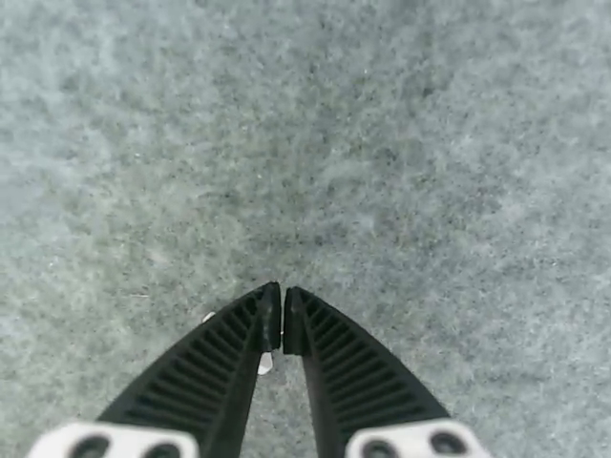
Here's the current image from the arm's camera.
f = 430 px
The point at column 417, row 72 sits 13.0 cm from the camera.
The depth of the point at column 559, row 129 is 13.2 cm.
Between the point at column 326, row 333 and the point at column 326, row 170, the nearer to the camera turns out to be the point at column 326, row 333.
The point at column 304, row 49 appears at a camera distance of 12.9 cm.
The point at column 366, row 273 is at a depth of 13.9 cm.
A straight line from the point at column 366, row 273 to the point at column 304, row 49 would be 7.1 cm long.
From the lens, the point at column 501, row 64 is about 12.9 cm away.
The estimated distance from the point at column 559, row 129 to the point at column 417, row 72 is 4.7 cm.
